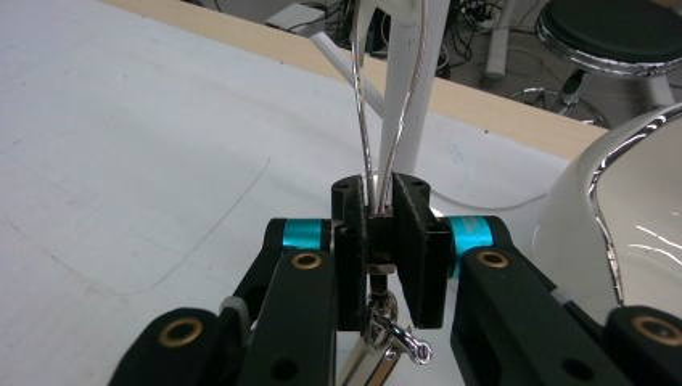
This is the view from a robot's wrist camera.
1. Need depth of pixel (486, 293) from the camera. No need to be exact. Spell it out.
Six centimetres
2. I want to know how far pixel (357, 275) is from the camera. No need to be exact. Spell it out.
Eight centimetres
3. how far between the metal clasp located at (394, 336) and pixel (394, 201)
No need to be exact. Spell it out.
Four centimetres
